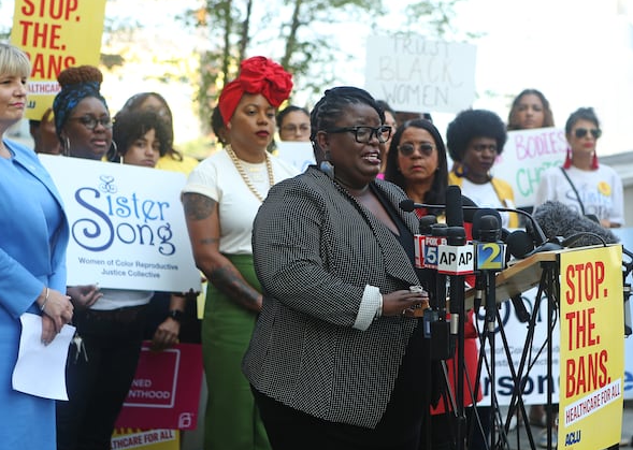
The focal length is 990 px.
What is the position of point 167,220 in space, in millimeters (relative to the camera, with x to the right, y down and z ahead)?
(-785, -23, 5201)

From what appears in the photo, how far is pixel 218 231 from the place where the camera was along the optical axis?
4.70m

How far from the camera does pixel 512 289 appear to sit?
3.59 metres

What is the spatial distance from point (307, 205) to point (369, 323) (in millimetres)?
453

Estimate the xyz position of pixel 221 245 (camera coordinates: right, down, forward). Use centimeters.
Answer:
(-45, 10, 473)

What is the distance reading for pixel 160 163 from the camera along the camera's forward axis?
234 inches

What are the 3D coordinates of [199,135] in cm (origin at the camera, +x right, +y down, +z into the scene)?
(-191, -145, 1614)

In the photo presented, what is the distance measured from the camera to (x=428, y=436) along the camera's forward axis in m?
3.34

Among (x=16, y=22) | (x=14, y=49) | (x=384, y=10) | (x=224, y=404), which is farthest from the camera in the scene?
(x=384, y=10)

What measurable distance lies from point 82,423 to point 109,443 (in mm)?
187

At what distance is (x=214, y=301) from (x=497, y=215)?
1.86 m

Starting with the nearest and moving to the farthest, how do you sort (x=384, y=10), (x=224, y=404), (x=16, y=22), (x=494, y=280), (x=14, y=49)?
(x=494, y=280)
(x=14, y=49)
(x=224, y=404)
(x=16, y=22)
(x=384, y=10)

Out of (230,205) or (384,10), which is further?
(384,10)

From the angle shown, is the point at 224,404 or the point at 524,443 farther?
the point at 524,443

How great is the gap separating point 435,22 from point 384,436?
1004cm

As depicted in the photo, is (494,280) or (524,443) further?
(524,443)

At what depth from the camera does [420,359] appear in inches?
138

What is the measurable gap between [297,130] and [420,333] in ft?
13.1

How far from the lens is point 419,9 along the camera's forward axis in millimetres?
12793

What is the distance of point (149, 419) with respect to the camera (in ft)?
17.5

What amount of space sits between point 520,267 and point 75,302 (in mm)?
2350

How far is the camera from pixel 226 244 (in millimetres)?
4714

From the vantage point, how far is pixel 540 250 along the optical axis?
10.9 feet
